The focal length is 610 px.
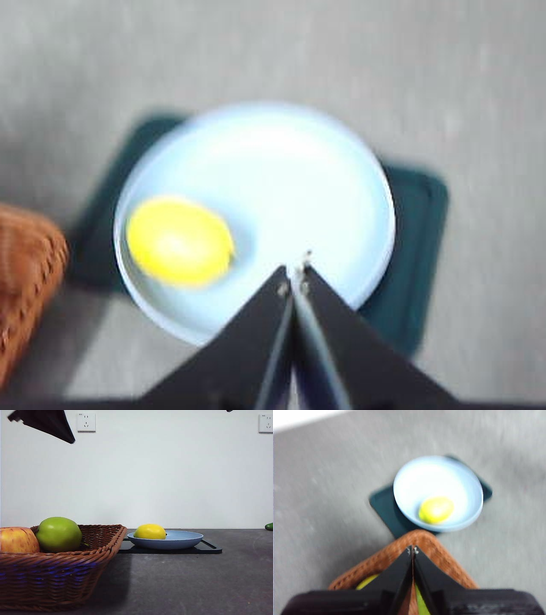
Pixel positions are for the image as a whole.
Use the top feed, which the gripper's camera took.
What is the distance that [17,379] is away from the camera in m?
0.42

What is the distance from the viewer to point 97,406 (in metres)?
0.06

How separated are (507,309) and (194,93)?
31.6 cm

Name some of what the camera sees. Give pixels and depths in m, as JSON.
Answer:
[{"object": "lemon", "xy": [179, 241], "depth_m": 0.399}, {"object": "plate", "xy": [284, 178], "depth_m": 0.476}]

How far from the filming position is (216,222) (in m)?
0.41

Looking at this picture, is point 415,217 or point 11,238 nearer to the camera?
point 11,238

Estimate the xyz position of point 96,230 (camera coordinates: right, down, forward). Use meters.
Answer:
(-0.134, 0.019, 0.474)

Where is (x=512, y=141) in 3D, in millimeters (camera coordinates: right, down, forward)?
(196, -52, 496)

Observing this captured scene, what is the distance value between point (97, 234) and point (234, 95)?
0.560 ft

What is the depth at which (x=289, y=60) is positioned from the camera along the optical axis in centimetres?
56.6

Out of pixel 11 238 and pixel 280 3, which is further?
pixel 280 3

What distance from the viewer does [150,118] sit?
531 mm

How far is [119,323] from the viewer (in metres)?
0.44

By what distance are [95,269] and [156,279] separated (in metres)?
0.05

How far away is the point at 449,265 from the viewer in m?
0.44

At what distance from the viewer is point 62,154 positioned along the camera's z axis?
52.6 cm

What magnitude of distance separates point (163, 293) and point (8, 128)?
0.23 m

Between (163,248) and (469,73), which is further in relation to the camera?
(469,73)
